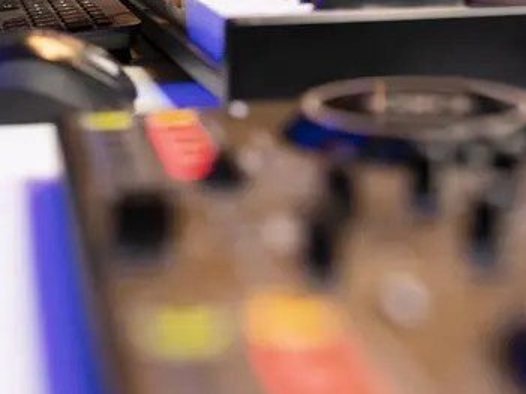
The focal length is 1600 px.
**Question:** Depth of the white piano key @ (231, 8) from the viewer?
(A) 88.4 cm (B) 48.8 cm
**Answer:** (A)

